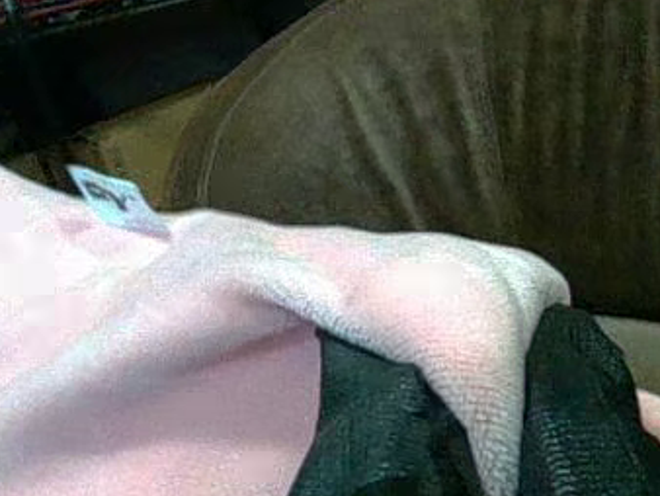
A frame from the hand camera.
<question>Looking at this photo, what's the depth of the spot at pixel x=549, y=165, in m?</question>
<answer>Estimated at 0.680m.</answer>
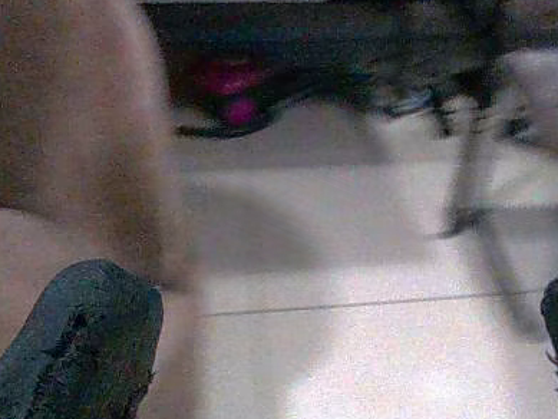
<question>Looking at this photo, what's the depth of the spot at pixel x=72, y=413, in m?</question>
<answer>Estimated at 0.066m.</answer>
